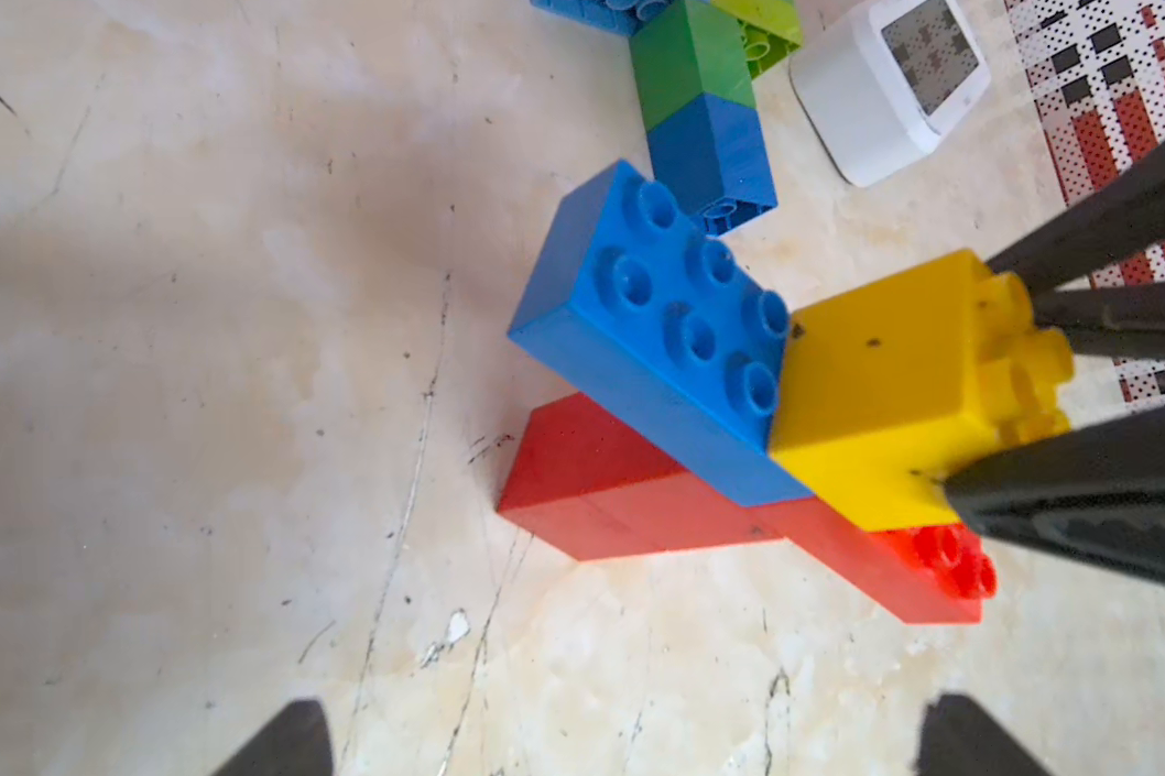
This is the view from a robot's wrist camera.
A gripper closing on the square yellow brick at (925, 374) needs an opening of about 0.048 metres.
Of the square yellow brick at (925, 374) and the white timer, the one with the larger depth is the white timer.
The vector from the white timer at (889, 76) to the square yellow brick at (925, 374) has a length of 0.269 metres.
